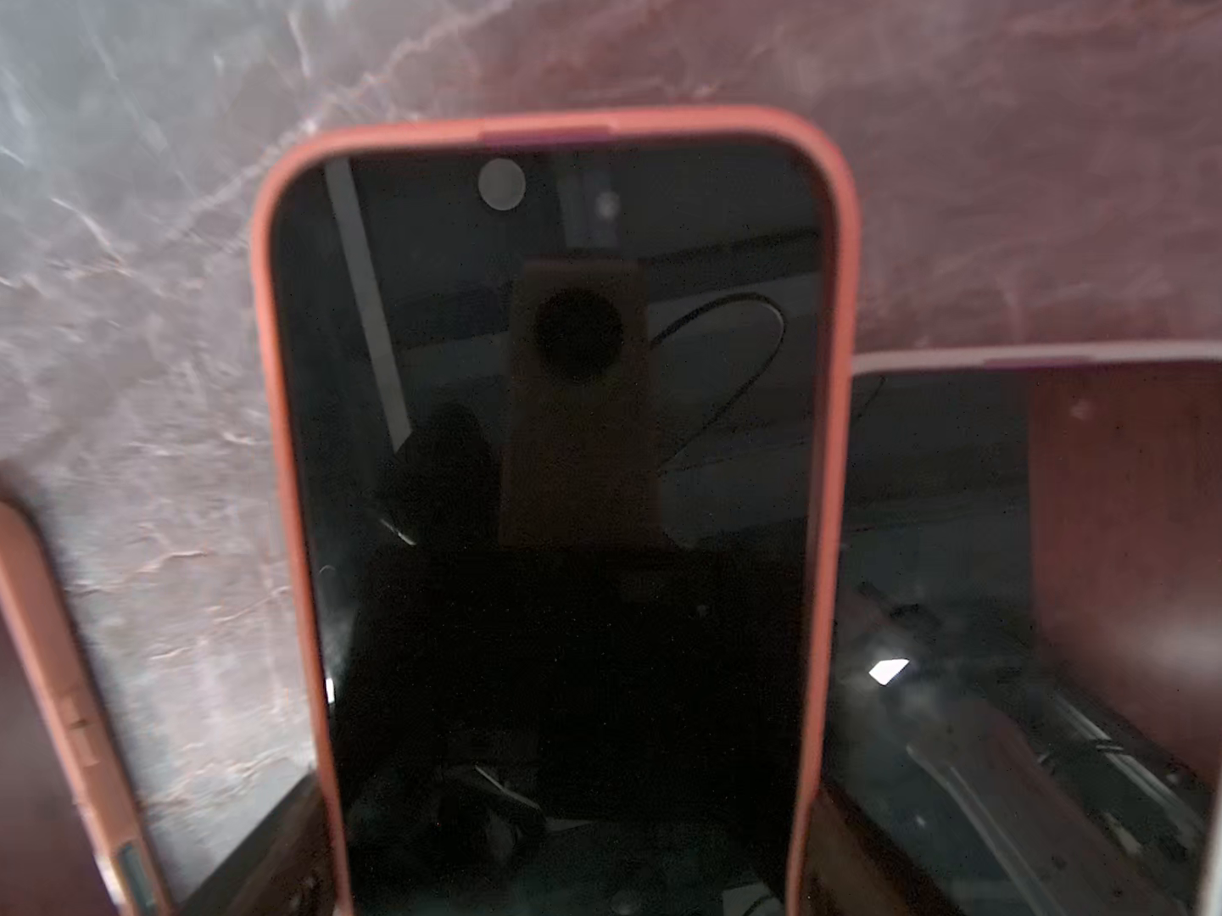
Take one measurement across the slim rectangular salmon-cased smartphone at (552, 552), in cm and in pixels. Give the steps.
Real span ≈ 7.6 cm
Opposite edges: (290, 552), (835, 552)
Span in the image = 835 - 290 = 545 px
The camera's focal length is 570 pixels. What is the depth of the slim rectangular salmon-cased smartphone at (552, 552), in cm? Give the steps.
Depth = focal length × real span / span in the image = 570 × 7.6 / 545 = 7.9 cm
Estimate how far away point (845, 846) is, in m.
0.076
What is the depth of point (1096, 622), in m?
0.104
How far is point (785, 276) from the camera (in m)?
0.072
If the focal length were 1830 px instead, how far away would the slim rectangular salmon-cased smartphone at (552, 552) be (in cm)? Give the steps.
Depth = focal length × real span / span in the image = 1830 × 7.6 / 545 = 25.5 cm
